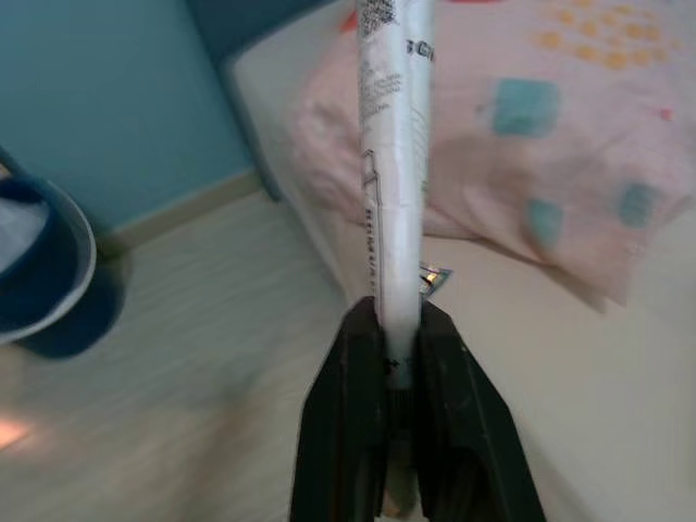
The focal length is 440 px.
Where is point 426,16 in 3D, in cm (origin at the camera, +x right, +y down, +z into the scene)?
(1.7, -5.3, 9.6)

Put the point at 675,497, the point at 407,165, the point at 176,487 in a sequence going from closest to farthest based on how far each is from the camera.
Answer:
the point at 407,165 < the point at 675,497 < the point at 176,487

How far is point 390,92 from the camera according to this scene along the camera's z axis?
0.293 ft

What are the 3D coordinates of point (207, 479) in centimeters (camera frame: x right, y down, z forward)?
(-25.4, 39.4, 78.2)

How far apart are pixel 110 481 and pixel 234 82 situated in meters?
0.76

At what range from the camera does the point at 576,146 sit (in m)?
0.30

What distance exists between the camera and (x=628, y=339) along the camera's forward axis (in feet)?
1.08

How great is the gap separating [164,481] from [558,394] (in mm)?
745

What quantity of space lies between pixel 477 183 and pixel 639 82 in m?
0.13

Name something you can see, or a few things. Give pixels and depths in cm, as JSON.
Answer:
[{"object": "dark blue bin", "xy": [48, 273], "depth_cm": 80.9}, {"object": "white tube", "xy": [393, 164], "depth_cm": 8.7}]

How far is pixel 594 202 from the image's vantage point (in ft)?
1.01

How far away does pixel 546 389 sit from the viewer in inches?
12.73

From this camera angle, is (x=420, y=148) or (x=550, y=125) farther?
(x=550, y=125)

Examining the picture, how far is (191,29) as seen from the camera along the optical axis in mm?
826

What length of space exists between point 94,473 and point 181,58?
31.57 inches

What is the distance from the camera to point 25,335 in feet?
2.64

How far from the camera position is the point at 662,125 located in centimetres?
30.1

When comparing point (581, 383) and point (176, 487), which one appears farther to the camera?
point (176, 487)
